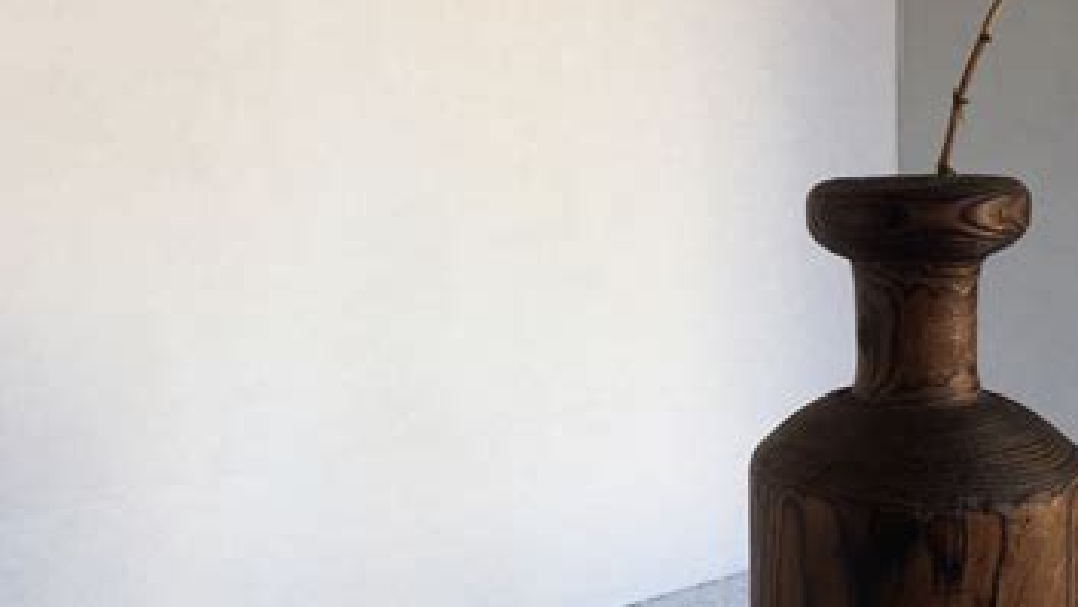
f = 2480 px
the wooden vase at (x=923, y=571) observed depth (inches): 28
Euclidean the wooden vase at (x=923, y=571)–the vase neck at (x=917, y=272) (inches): 4
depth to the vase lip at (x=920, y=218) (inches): 29
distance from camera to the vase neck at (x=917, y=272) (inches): 29
